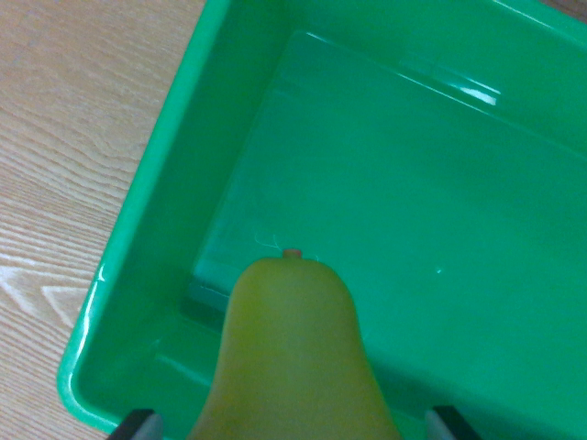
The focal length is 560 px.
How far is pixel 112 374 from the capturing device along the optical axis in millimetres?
334

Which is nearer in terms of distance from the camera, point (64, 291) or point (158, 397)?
point (158, 397)

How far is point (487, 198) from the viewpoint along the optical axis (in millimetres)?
412

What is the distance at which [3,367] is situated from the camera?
435 mm

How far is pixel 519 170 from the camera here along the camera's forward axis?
0.410 meters

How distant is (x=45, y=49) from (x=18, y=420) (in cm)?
28.3

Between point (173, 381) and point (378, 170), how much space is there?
204 mm

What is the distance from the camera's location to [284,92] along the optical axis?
0.405 metres

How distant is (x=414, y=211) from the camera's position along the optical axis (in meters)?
0.414

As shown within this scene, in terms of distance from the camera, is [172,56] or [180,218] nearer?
[180,218]

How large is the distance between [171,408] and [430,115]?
0.866 ft

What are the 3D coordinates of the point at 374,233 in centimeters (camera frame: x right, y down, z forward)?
(5.8, 0.5, 41.6)

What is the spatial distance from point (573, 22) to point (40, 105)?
0.349 metres

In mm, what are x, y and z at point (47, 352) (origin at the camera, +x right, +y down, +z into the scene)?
(-192, 97, 434)

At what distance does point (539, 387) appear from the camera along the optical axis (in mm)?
428

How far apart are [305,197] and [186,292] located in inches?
4.52

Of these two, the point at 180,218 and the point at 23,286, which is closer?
the point at 180,218

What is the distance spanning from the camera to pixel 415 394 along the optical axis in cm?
43.0

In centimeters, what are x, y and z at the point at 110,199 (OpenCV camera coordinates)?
(-13.9, -2.0, 42.0)

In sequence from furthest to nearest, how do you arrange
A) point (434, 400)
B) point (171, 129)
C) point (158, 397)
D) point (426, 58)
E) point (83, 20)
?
point (434, 400) → point (83, 20) → point (426, 58) → point (158, 397) → point (171, 129)

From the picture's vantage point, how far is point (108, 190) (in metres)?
0.419

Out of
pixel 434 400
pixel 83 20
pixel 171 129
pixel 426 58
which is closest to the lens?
pixel 171 129

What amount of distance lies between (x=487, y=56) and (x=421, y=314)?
7.51 inches
